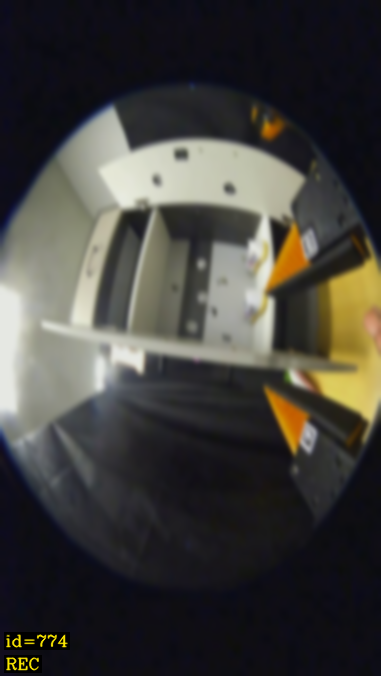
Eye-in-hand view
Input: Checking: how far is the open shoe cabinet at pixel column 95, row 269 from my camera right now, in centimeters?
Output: 46.0 cm
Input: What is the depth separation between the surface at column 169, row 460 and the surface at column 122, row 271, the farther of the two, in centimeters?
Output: 9.7 cm
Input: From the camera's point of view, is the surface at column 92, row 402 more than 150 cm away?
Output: no
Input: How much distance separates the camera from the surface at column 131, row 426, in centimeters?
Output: 70.8 cm
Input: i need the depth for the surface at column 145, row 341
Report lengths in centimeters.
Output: 17.9 cm
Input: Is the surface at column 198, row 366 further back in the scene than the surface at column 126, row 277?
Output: yes
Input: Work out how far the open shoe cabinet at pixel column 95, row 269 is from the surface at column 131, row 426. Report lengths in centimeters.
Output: 72.5 cm
